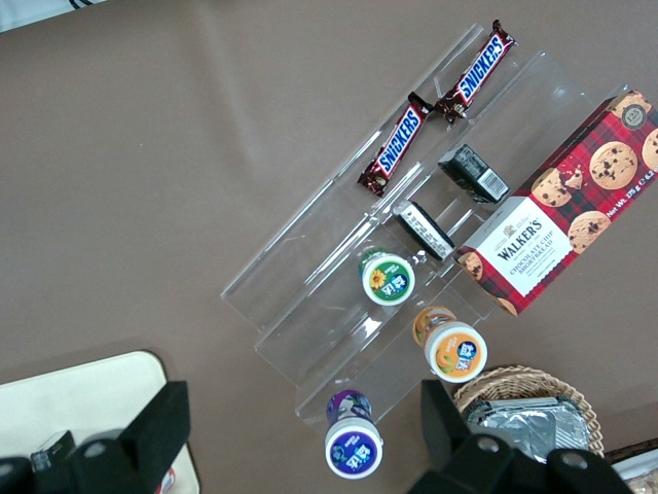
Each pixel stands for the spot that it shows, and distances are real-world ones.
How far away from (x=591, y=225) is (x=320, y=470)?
486 mm

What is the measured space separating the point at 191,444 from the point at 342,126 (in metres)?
0.514

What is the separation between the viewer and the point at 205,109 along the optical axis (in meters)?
0.549

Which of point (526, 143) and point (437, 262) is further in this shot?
point (526, 143)

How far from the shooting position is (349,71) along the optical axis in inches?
21.68

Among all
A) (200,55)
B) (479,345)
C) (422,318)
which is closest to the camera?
(479,345)

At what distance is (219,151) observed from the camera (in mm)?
555

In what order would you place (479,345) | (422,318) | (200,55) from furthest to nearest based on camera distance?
(200,55) > (422,318) > (479,345)

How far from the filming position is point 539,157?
560 millimetres

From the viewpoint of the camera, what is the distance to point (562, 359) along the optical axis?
597mm

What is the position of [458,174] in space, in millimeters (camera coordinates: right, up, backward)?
(135, 77, -451)

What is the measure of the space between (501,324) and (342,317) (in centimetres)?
22.6

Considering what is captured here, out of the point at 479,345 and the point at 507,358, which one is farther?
the point at 507,358

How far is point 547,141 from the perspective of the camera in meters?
0.558

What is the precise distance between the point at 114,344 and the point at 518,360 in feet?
1.883

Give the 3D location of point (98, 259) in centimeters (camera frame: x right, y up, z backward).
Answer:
(-32.3, -2.2, -55.9)

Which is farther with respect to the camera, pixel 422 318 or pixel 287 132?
pixel 287 132

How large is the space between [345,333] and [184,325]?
22.7 cm

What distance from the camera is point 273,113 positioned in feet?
1.813

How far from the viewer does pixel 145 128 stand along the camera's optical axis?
54.6cm

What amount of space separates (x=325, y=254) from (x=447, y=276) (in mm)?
167

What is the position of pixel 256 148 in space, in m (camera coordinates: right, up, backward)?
(-0.107, 0.130, -0.556)

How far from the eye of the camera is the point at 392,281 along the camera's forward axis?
0.393 meters
